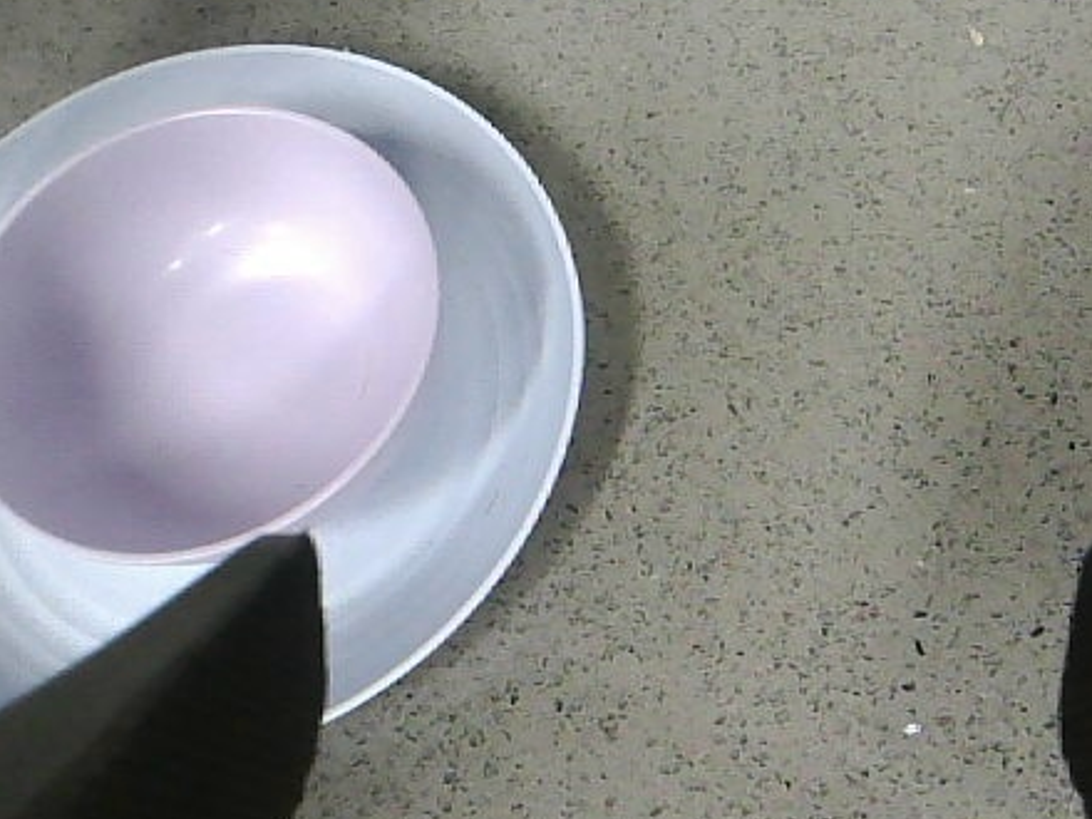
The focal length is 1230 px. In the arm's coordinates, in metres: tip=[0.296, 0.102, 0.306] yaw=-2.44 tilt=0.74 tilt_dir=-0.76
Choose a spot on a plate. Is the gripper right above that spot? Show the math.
Plate: at (428, 527)
Spot straight below the gripper: (774, 737)
Error right in the picture ~ -0.101 m
Error up in the picture ~ 0.058 m
Picture right, in the arm's axes = (cos(yaw), sin(yaw)) = (cos(-2.44), sin(-2.44)) = (-0.764, -0.645)
Picture up, in the arm's axes = (-sin(yaw), cos(yaw)) = (0.645, -0.764)
Move = error right * picture right + error up * picture up = -0.101 * (-0.764, -0.645) + 0.058 * (0.645, -0.764) = (0.115, 0.021) m
New position = tip + move = (0.296, 0.102) + (0.115, 0.021) = (0.411, 0.123) m
Distance to move = sqrt(0.115**2 + 0.021**2) = 0.117 m
Lined up (within 0.02 m)? 0.117 >= 0.02, so no
